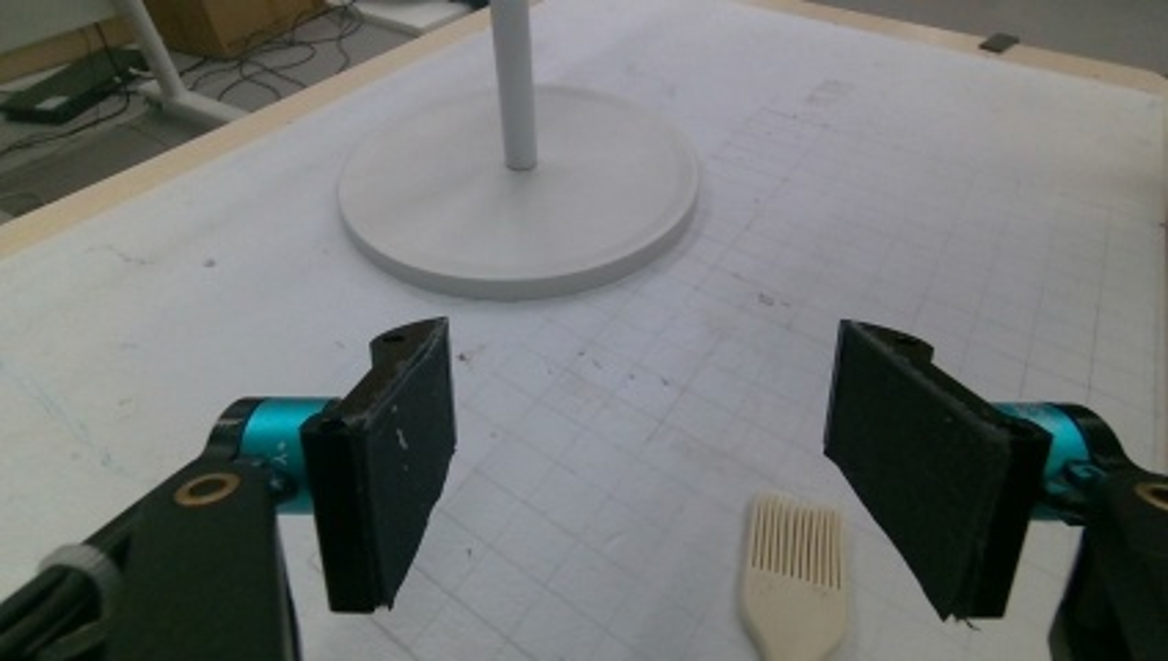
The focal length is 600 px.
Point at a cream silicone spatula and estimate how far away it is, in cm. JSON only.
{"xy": [791, 571], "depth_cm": 19.3}
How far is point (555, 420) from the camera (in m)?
0.240
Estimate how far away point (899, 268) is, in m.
0.306
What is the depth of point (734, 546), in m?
0.205
